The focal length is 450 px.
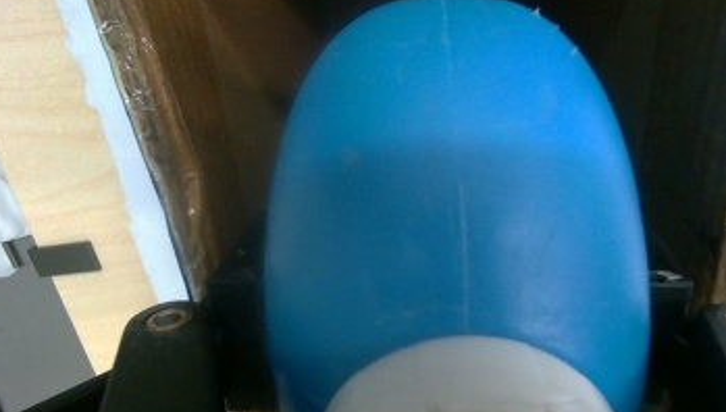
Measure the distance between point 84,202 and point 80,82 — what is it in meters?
0.07

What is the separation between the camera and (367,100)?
0.223 ft

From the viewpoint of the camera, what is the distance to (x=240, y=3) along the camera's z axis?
0.11 metres

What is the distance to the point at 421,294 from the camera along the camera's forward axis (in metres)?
0.06

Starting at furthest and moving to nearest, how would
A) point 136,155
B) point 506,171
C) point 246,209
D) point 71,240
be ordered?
point 71,240, point 136,155, point 246,209, point 506,171

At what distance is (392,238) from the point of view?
6.4 cm

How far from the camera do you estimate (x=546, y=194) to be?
6.3 cm

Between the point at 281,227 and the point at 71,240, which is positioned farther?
the point at 71,240

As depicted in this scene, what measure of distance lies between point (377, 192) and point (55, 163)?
28.1 centimetres

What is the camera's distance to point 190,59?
0.09 meters

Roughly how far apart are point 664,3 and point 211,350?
10.4 centimetres

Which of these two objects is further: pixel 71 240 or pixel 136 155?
pixel 71 240

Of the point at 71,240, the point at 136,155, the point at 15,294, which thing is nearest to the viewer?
the point at 136,155

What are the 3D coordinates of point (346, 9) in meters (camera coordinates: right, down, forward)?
(-0.008, -0.093, 0.216)

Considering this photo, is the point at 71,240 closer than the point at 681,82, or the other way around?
the point at 681,82

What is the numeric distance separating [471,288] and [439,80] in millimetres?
30

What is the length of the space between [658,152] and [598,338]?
0.05 metres

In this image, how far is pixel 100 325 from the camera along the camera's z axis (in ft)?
1.04

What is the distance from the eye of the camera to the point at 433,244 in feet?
0.21

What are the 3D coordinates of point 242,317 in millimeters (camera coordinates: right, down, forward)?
(-20, 19, 76)

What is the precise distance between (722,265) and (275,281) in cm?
6.9

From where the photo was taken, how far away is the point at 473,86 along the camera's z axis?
0.216ft

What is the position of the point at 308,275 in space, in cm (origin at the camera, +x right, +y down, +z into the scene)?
(-0.8, 1.0, 6.8)
